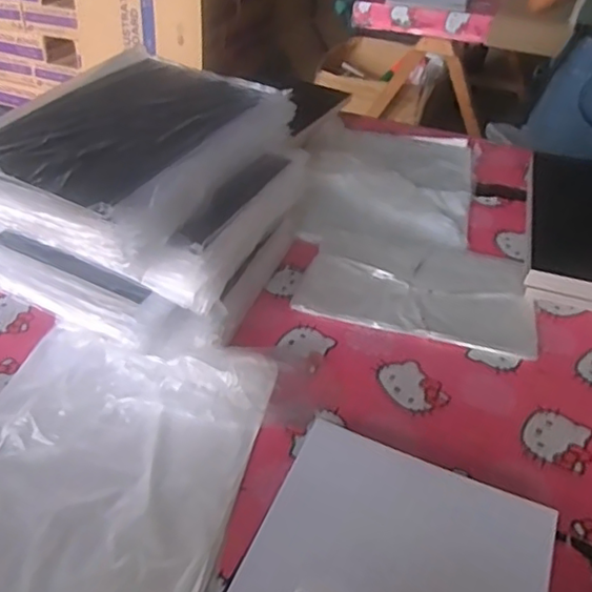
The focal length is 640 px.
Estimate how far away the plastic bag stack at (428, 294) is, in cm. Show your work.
Endpoints: (296, 286), (538, 334)
Physical size ≈ 36.9 cm
Size in pixels = √((538 - 296)² + (334 - 286)²) = 247 px
Distance = focal length × physical size / size in pixels = 640 × 36.9 / 247 = 95.6 cm
